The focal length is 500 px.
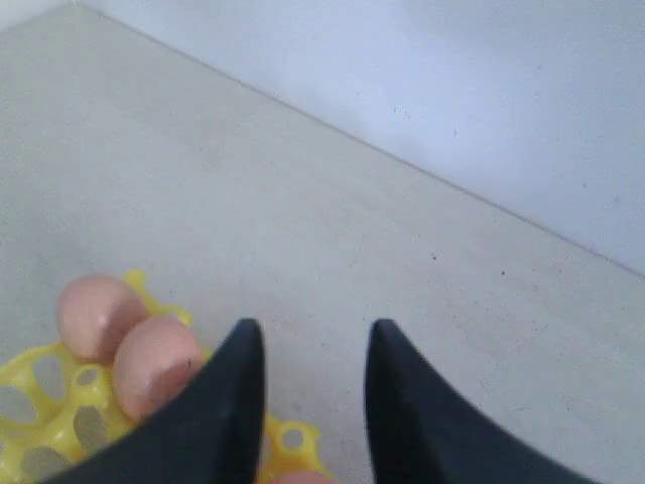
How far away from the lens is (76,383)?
9.72 inches

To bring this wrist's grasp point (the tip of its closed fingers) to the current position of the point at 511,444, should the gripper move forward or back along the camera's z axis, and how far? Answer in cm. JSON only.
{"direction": "back", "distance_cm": 5.0}

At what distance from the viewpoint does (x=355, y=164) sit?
0.424 metres

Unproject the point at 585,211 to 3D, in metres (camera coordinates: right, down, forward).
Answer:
(0.173, -0.006, 0.329)

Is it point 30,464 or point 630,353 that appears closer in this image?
point 30,464

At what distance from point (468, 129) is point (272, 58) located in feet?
0.654

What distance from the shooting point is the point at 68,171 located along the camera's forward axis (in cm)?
44.7

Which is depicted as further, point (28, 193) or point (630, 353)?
point (28, 193)

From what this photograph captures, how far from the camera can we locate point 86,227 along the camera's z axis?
396mm

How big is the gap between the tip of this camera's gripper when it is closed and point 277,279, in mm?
227

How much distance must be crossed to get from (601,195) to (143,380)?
0.936 ft

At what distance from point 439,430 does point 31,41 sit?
2.415 ft

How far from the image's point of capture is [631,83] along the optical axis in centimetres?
26.2

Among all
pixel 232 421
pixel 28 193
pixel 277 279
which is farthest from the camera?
pixel 28 193

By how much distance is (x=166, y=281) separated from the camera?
1.153 ft

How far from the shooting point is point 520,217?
368 millimetres

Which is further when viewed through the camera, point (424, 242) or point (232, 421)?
point (424, 242)

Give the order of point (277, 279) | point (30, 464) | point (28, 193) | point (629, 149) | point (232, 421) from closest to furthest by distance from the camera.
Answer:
1. point (232, 421)
2. point (30, 464)
3. point (629, 149)
4. point (277, 279)
5. point (28, 193)

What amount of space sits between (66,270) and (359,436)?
0.242 meters

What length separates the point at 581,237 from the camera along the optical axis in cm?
34.2

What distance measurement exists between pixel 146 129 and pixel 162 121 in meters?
0.018

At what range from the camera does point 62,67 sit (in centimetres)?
58.7

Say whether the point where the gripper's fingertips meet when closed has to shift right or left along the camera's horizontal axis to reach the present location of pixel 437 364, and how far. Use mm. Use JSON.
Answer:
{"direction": "right", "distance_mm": 69}

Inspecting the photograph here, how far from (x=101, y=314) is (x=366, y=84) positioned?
25.6cm

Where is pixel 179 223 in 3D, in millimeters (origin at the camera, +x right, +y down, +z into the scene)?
(-111, 2, 391)

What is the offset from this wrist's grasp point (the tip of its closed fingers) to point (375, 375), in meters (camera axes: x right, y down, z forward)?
(0.012, 0.001, -0.016)

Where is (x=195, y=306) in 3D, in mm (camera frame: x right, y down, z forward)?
(-85, 57, 335)
